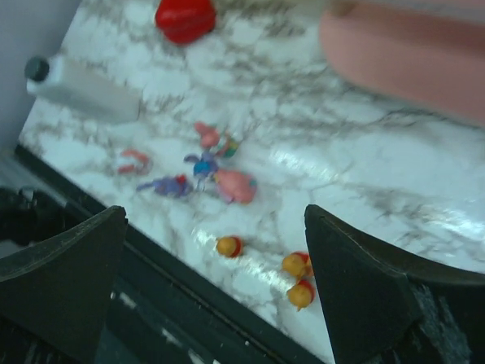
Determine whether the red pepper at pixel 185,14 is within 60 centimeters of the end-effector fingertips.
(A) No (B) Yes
B
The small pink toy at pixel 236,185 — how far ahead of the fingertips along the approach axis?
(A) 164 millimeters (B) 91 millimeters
A
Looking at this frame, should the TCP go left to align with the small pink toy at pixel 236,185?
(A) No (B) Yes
A
